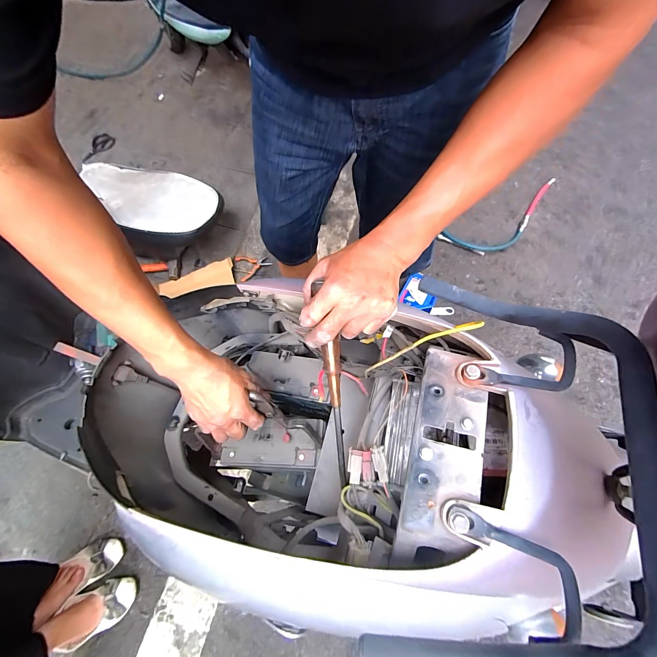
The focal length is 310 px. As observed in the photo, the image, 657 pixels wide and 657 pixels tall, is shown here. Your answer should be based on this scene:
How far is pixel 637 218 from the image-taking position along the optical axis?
1.248 m

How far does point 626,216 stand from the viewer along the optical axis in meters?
1.270

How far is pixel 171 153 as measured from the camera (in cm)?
149.7

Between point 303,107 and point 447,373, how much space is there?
1.380ft

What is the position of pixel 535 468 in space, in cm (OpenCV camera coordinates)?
(17.5, 11.8, 26.3)

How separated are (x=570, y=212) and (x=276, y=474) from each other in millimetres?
1485

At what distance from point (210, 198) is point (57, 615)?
4.092ft

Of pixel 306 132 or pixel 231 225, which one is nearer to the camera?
pixel 306 132

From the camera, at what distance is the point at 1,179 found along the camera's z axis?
0.231 m

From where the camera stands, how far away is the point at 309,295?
36.0cm

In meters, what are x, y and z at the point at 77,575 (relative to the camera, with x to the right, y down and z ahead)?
(-0.675, 0.663, 0.834)

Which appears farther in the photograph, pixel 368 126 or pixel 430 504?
pixel 368 126

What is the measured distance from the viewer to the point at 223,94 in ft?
5.279

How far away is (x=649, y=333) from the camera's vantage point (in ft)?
0.762

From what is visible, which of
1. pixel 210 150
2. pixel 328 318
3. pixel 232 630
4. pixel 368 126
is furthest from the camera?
pixel 210 150

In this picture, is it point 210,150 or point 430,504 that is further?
point 210,150

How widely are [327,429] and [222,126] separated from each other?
1.619 m

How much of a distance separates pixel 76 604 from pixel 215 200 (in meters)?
1.216

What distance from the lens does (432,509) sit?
10.03 inches

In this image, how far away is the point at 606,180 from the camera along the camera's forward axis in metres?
1.367

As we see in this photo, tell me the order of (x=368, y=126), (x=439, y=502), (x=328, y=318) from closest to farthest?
(x=439, y=502)
(x=328, y=318)
(x=368, y=126)

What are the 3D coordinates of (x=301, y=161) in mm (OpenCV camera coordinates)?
(-46, -285, 530)

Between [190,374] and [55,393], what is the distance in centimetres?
64.2
